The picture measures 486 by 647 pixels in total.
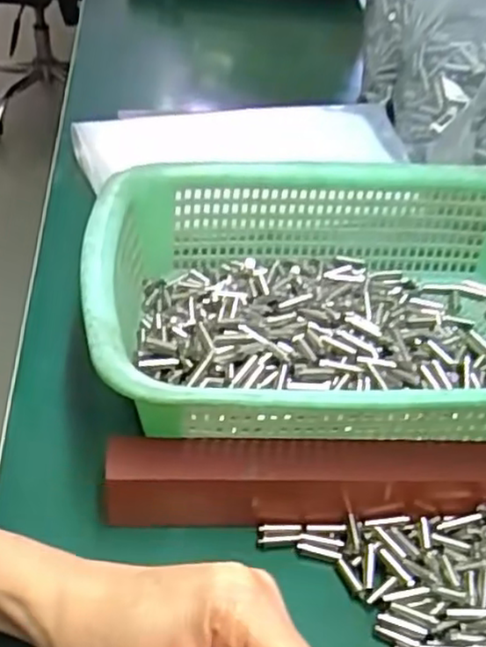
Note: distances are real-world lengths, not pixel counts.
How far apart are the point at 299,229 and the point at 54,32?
2.361 meters

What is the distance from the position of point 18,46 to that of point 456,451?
2.609 metres

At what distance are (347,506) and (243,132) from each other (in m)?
0.404

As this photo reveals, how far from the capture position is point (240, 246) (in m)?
0.487

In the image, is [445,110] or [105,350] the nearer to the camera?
[105,350]

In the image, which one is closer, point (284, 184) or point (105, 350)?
point (105, 350)

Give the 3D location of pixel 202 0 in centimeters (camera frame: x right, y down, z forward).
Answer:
(-6.2, -40.7, 104.7)

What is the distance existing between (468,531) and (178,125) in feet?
1.428

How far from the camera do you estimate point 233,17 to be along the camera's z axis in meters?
1.054

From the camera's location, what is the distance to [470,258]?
503mm

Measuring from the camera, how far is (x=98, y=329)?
0.314m

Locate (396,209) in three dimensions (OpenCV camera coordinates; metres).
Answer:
(0.098, -0.066, 0.485)

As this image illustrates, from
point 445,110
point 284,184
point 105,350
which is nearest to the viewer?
point 105,350

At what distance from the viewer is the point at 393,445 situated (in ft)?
1.095

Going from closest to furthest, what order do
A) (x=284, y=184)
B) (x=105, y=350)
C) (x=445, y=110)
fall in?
1. (x=105, y=350)
2. (x=284, y=184)
3. (x=445, y=110)

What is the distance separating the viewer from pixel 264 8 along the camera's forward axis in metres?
1.065

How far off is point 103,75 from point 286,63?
0.906 feet

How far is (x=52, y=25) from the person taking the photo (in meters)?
2.546

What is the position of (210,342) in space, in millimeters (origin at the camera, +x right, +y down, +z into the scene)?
(-19, 14, 368)

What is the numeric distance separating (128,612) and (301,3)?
3.290ft

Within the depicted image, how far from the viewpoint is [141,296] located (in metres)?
0.445

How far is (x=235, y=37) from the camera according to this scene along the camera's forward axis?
105.9 centimetres
